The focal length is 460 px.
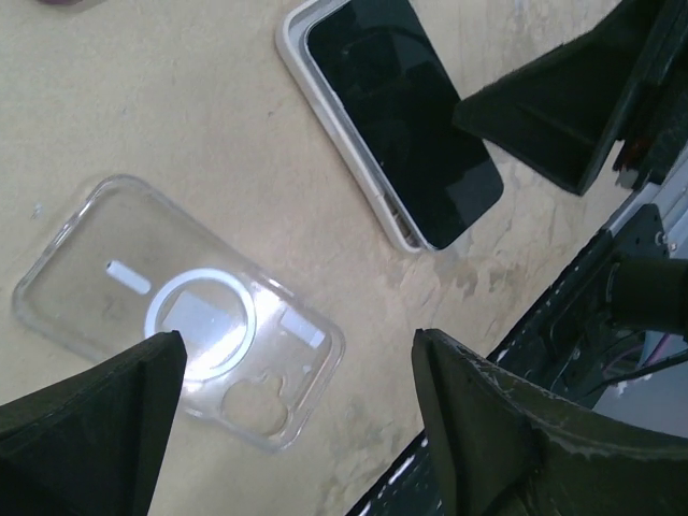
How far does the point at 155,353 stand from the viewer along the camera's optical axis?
0.119m

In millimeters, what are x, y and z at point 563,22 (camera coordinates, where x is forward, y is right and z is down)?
(373, 174, -187)

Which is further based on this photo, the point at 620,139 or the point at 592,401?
the point at 592,401

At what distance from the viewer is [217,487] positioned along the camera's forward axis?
232mm

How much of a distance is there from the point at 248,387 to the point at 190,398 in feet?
0.100

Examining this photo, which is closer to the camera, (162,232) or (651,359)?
(162,232)

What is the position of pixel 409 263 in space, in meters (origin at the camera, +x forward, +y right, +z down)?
(0.296, 0.041, 0.004)

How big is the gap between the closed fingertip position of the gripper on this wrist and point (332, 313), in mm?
118

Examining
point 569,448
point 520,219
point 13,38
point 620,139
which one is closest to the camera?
point 569,448

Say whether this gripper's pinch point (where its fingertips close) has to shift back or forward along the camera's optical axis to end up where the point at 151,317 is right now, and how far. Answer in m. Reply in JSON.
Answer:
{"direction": "forward", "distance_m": 0.061}

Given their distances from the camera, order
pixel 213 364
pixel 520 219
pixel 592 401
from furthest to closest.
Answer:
pixel 592 401
pixel 520 219
pixel 213 364

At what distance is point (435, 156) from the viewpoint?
11.21 inches

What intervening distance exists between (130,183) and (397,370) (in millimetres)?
191

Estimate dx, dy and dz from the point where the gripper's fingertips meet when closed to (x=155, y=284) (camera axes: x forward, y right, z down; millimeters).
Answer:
(61, -72, -14)

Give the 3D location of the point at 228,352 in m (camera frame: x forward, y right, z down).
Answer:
(0.230, -0.059, 0.047)

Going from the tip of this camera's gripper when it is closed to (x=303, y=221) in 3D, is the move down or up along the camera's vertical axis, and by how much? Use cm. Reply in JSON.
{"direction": "up", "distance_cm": 4.6}

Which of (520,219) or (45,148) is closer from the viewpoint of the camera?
(45,148)

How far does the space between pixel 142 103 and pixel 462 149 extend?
0.627 ft

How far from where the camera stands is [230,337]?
0.756 ft

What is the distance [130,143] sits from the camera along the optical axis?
19.9cm

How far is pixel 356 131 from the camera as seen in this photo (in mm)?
250

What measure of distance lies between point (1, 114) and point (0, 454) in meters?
0.163

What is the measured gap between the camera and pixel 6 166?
0.570 ft

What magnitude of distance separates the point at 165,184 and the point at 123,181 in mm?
18

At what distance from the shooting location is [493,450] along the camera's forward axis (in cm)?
8.6

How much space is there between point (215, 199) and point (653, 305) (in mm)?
349

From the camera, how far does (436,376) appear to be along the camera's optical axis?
0.415 ft
